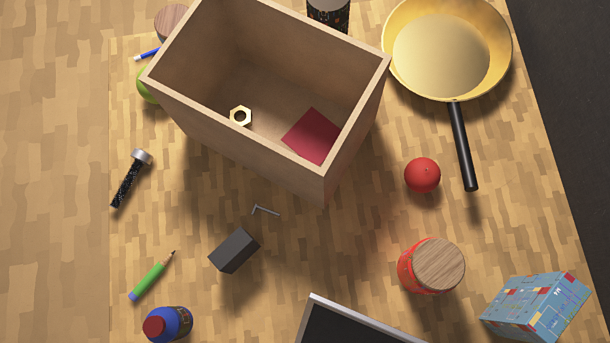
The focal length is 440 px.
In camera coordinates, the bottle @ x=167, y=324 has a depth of 65 cm.
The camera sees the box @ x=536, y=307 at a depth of 56 cm.
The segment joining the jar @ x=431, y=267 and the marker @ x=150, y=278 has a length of 46 cm.
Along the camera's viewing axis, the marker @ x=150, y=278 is 74 cm out.
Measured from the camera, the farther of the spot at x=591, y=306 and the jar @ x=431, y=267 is the spot at x=591, y=306.
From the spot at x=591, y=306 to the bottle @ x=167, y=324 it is 67 cm.
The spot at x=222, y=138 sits 68 cm from the camera.
